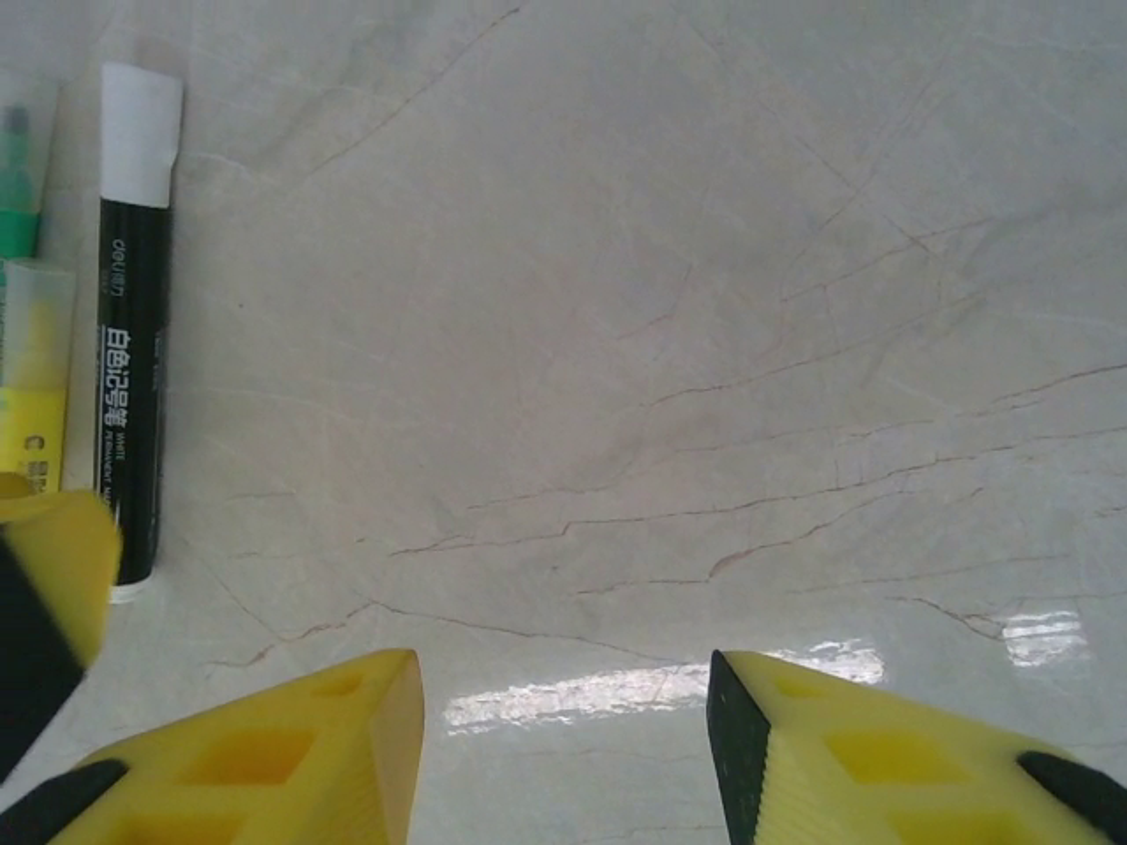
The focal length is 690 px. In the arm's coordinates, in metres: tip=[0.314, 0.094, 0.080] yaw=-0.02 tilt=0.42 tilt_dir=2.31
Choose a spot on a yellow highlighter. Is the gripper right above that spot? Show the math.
Yellow highlighter: pixel (41, 289)
Spot straight below the gripper: (652, 532)
Error right in the image ≈ -0.164 m
Error up in the image ≈ 0.058 m
Image right, in the arm's axes = (cos(yaw), sin(yaw)) = (cos(-0.02), sin(-0.02)) = (1.000, -0.020)
Image up, in the arm's axes = (-sin(yaw), cos(yaw)) = (0.020, 1.000)
Move = error right × image right + error up × image up = -0.164 × (1.000, -0.020) + 0.058 × (0.020, 1.000) = (-0.163, 0.061) m
New position = tip + move = (0.314, 0.094) + (-0.163, 0.061) = (0.151, 0.155) m
Distance to move = √((-0.163)² + 0.061²) = 0.174 m
Lined up (within 0.02 m)? 0.174 ≥ 0.02, so no
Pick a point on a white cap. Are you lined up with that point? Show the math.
White cap: pixel (143, 101)
Spot straight below the gripper: (652, 532)
Error right in the image ≈ -0.129 m
Error up in the image ≈ 0.104 m
Image right, in the arm's axes = (cos(yaw), sin(yaw)) = (cos(-0.02), sin(-0.02)) = (1.000, -0.020)
Image up, in the arm's axes = (-sin(yaw), cos(yaw)) = (0.020, 1.000)
Move = error right × image right + error up × image up = -0.129 × (1.000, -0.020) + 0.104 × (0.020, 1.000) = (-0.127, 0.107) m
New position = tip + move = (0.314, 0.094) + (-0.127, 0.107) = (0.187, 0.201) m
Distance to move = √((-0.127)² + 0.107²) = 0.166 m
Lined up (within 0.02 m)? 0.166 ≥ 0.02, so no
